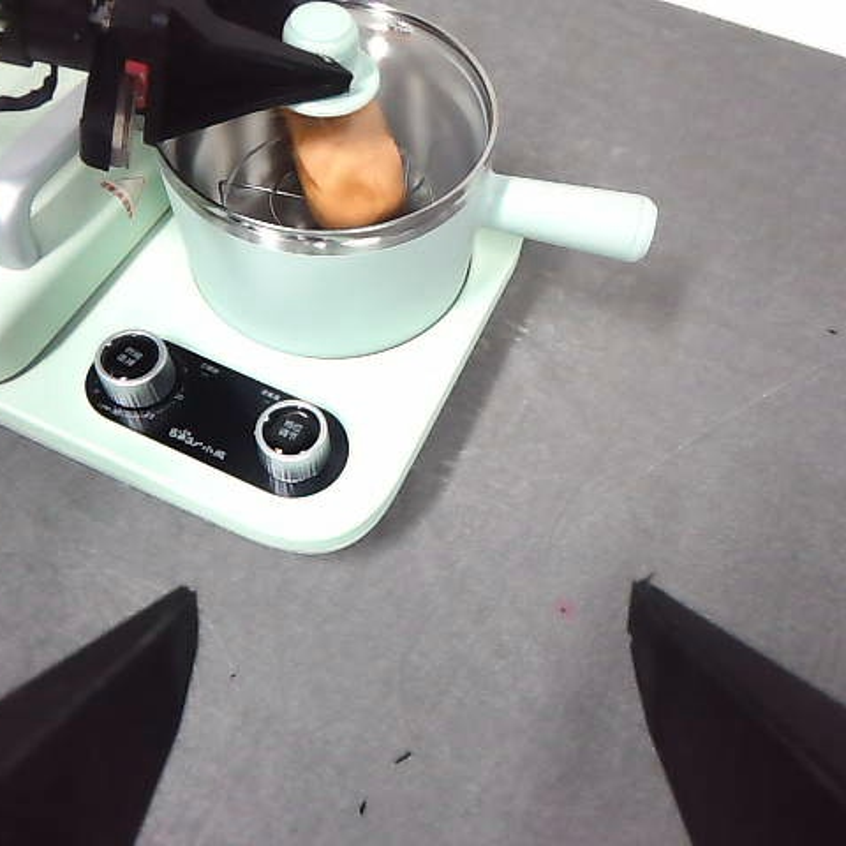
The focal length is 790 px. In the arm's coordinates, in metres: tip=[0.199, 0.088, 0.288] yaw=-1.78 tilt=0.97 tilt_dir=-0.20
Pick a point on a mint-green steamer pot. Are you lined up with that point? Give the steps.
Mint-green steamer pot: pixel (304, 289)
Spot straight below the gripper: (406, 841)
Offset right in the image: about -0.049 m
Offset up in the image: about 0.203 m
Image right, in the arm's axes = (cos(yaw), sin(yaw)) = (cos(-1.78), sin(-1.78)) = (-0.208, -0.978)
Image up, in the arm's axes = (-sin(yaw), cos(yaw)) = (0.978, -0.208)
Move = offset right * image right + offset up * image up = -0.049 * (-0.208, -0.978) + 0.203 * (0.978, -0.208) = (0.209, 0.006) m
Goal = tip + move = (0.199, 0.088) + (0.209, 0.006) = (0.408, 0.094) m
Distance to move = sqrt(0.209^2 + 0.006^2) = 0.209 m
Lined up (within 0.02 m)? 0.209 >= 0.02, so no
